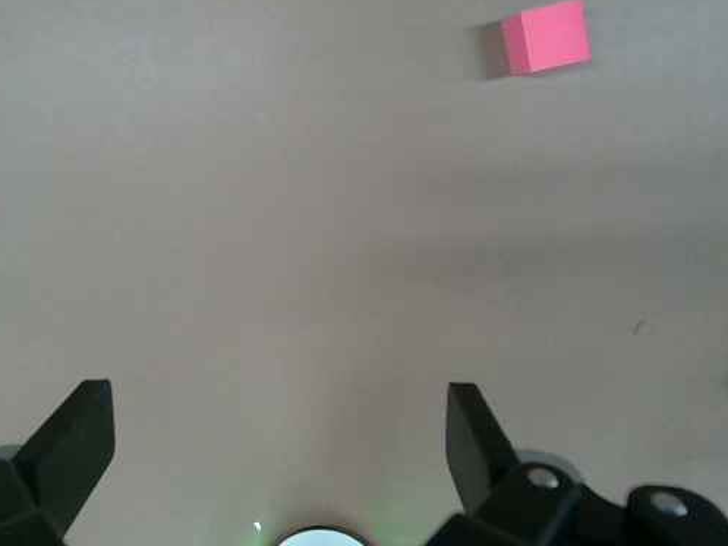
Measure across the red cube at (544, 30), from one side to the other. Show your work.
Actual size ≈ 5.8 cm
Edge pixels: (540, 8), (552, 66)
Size in the image = √((552 − 540)² + (66 − 8)²) = 59 px
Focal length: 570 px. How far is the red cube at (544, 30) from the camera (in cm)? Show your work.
Distance = focal length × actual size ÷ size in the image = 570 × 5.8 ÷ 59 = 56.0 cm
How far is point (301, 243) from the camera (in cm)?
65.1
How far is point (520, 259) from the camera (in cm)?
64.9
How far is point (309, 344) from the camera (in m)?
0.672
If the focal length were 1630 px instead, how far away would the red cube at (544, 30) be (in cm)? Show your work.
Distance = focal length × actual size ÷ size in the image = 1630 × 5.8 ÷ 59 = 160.2 cm
